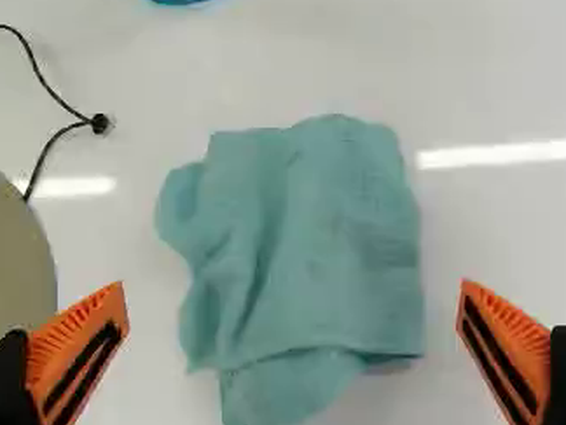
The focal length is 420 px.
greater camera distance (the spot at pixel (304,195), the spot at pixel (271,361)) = spot at pixel (304,195)
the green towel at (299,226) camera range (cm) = 27.8
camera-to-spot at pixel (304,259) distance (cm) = 26.6
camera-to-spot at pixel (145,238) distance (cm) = 33.0
